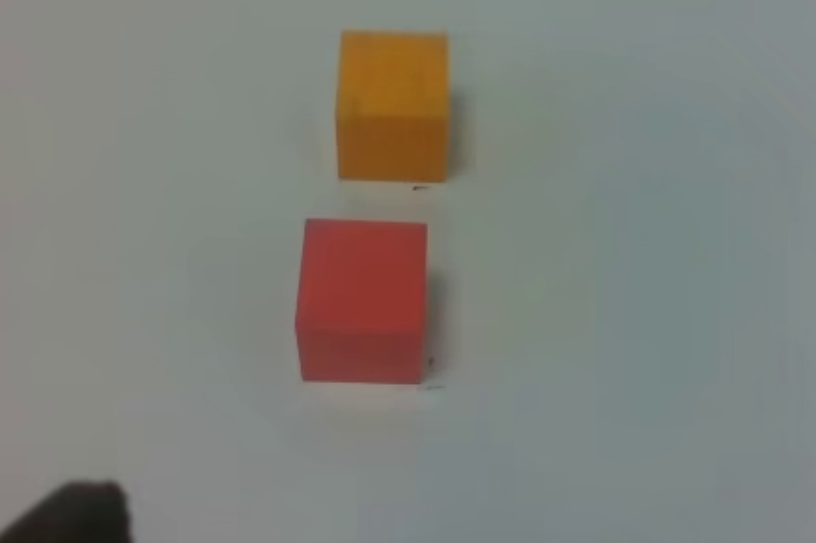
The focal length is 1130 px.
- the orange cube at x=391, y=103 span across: 4 cm
